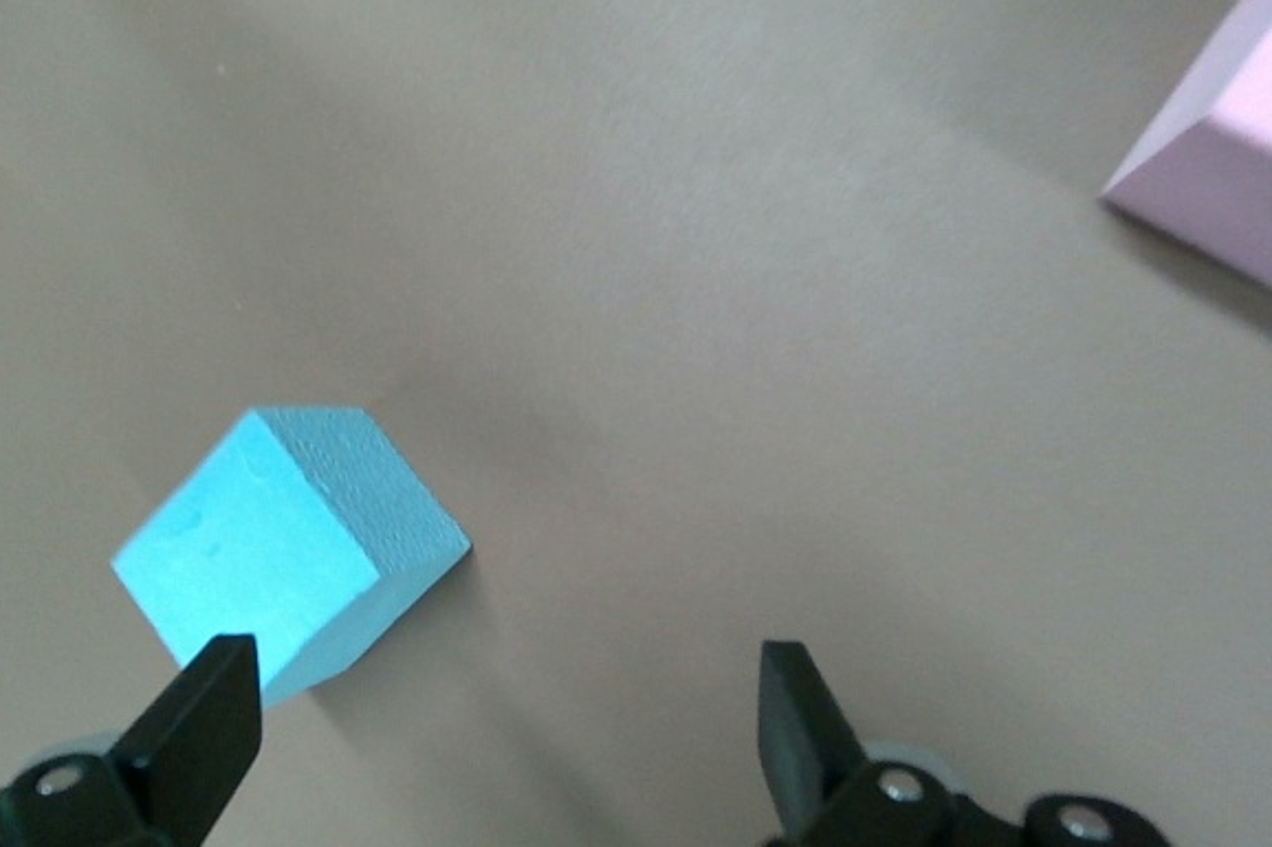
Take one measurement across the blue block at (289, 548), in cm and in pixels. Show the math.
Real size ≈ 8.6 cm
Edges: (177, 659), (394, 446)
Size in the image = √((394 − 177)² + (659 − 446)²) = 304 px
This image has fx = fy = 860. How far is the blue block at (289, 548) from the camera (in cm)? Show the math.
Distance = focal length × real size / size in the image = 860 × 8.6 / 304 = 24.3 cm
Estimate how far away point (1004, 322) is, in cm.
23.5
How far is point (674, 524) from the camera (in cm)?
25.7
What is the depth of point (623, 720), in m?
0.257
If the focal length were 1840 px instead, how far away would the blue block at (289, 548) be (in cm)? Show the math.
Distance = focal length × real size / size in the image = 1840 × 8.6 / 304 = 52.1 cm
